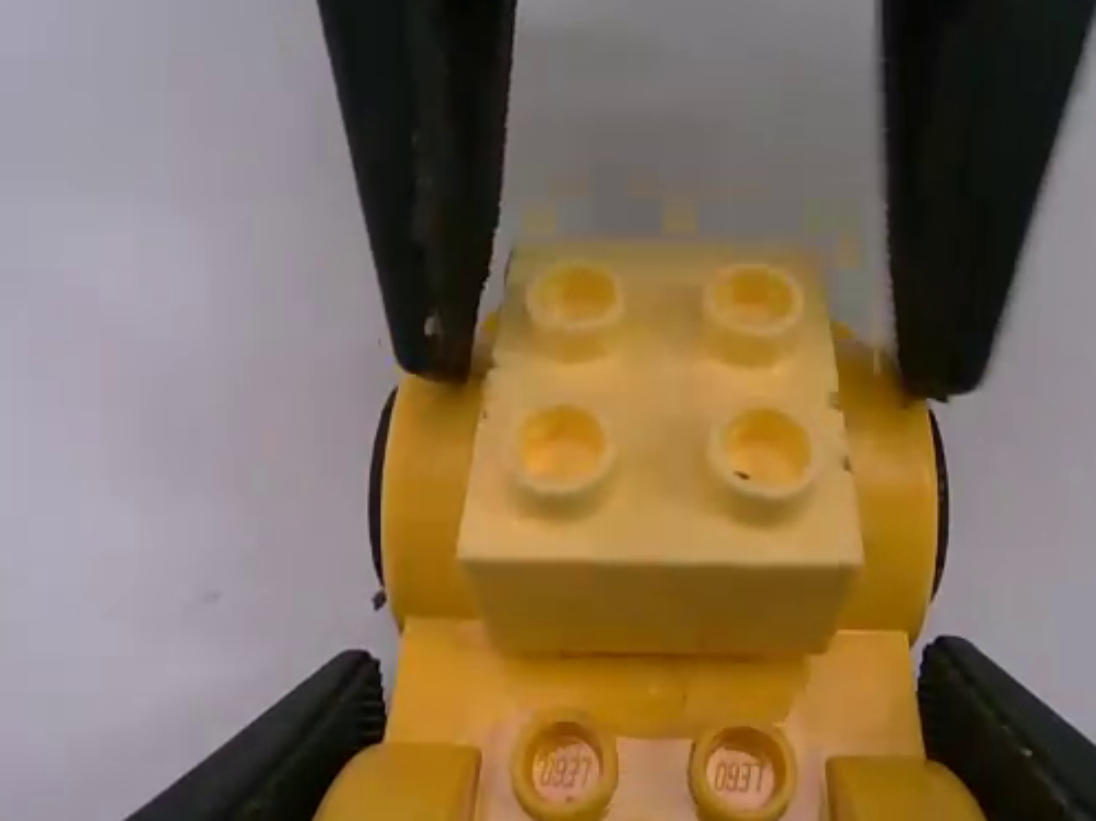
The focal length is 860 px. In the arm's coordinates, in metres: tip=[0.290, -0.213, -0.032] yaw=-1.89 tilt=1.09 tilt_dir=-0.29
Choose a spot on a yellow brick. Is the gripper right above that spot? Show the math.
Yellow brick: pixel (661, 509)
Where the gripper would land: (650, 694)
Error right in the image ≈ 0.003 m
Error up in the image ≈ 0.005 m
Image right, in the arm's axes = (cos(yaw), sin(yaw)) = (cos(-1.89), sin(-1.89)) = (-0.314, -0.949)
Image up, in the arm's axes = (-sin(yaw), cos(yaw)) = (0.949, -0.314)
Move = error right × image right + error up × image up = 0.003 × (-0.314, -0.949) + 0.005 × (0.949, -0.314) = (0.004, -0.004) m
New position = tip + move = (0.290, -0.213) + (0.004, -0.004) = (0.294, -0.217) m
Length of the move = √(0.004² + (-0.004)²) = 0.006 m
Lined up (within 0.02 m)? 0.006 < 0.02, so yes
